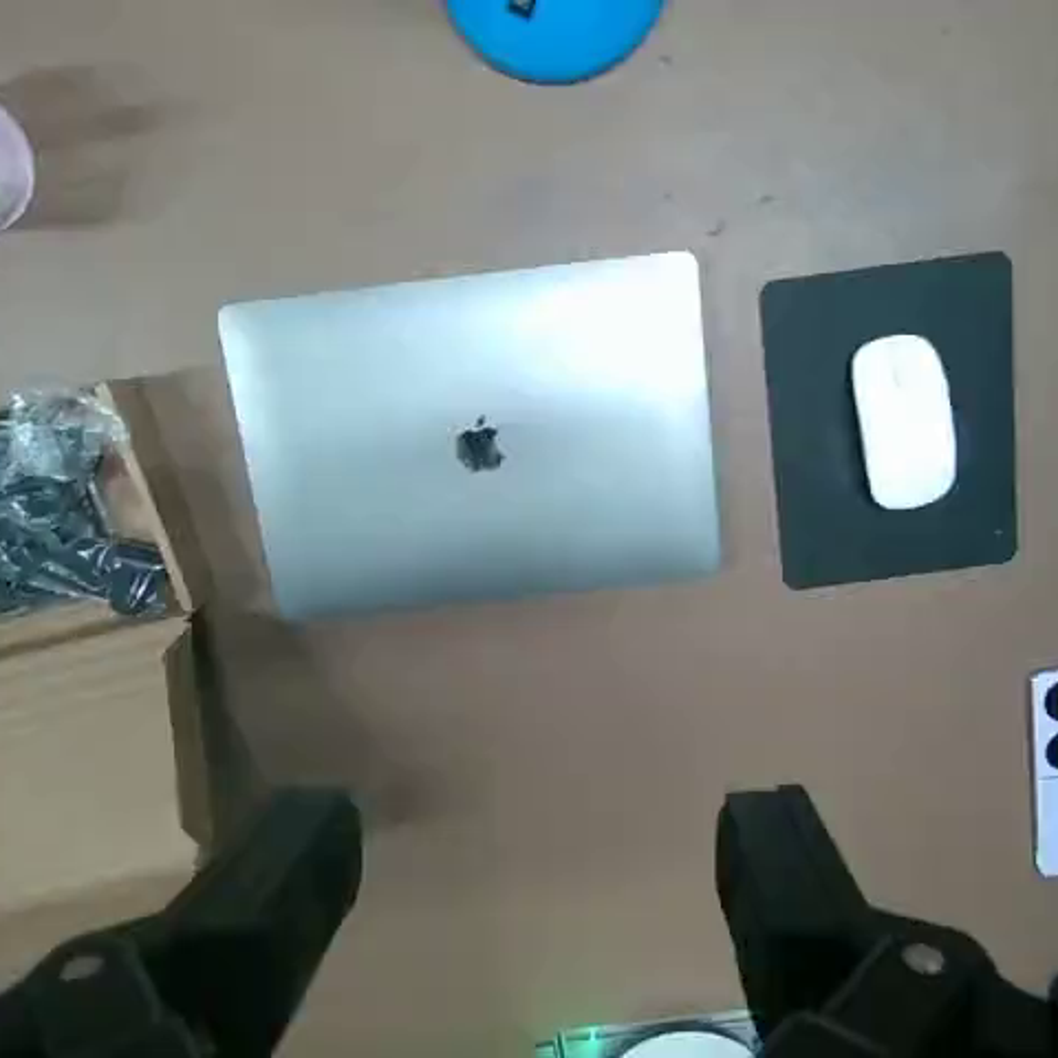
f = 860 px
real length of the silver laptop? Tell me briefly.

The true length of the silver laptop, not its pixel size, is 12.0 inches.

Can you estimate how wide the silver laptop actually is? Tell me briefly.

From the image, the width of the silver laptop is estimated at 8.2 inches.

